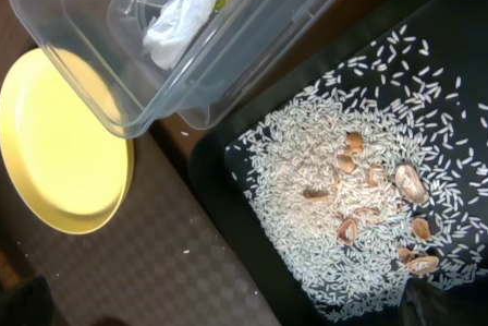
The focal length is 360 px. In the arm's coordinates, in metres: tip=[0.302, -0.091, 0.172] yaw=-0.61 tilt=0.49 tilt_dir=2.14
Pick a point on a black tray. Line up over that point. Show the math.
Black tray: pixel (479, 12)
Going straight down, the gripper lands at: (333, 172)
Gap right in the picture ≈ 0.071 m
Gap up in the picture ≈ 0.099 m
Picture right, in the arm's axes = (cos(yaw), sin(yaw)) = (cos(-0.61), sin(-0.61)) = (0.820, -0.573)
Picture up, in the arm's axes = (-sin(yaw), cos(yaw)) = (0.573, 0.820)
Move = gap right · picture right + gap up · picture up = 0.071 · (0.820, -0.573) + 0.099 · (0.573, 0.820) = (0.115, 0.040) m
Goal = tip + move = (0.302, -0.091) + (0.115, 0.040) = (0.417, -0.051) m
Length of the move = √(0.115² + 0.040²) = 0.122 m
Lined up before the move (within 0.02 m)? 0.122 ≥ 0.02, so no
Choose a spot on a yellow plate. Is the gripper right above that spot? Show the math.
Yellow plate: pixel (68, 161)
Going straight down, the gripper lands at: (333, 172)
Gap right in the picture ≈ -0.270 m
Gap up in the picture ≈ -0.018 m (as if seen from straight overhead; perspective puts the point's pixel above the landing spot)
Picture right, in the arm's axes = (cos(yaw), sin(yaw)) = (cos(-0.61), sin(-0.61)) = (0.820, -0.573)
Picture up, in the arm's axes = (-sin(yaw), cos(yaw)) = (0.573, 0.820)
Move = gap right · picture right + gap up · picture up = -0.270 · (0.820, -0.573) + (-0.018) · (0.573, 0.820) = (-0.232, 0.140) m
Goal = tip + move = (0.302, -0.091) + (-0.232, 0.140) = (0.070, 0.049) m
Length of the move = √((-0.232)² + 0.140²) = 0.271 m
Lined up (within 0.02 m)? 0.271 ≥ 0.02, so no
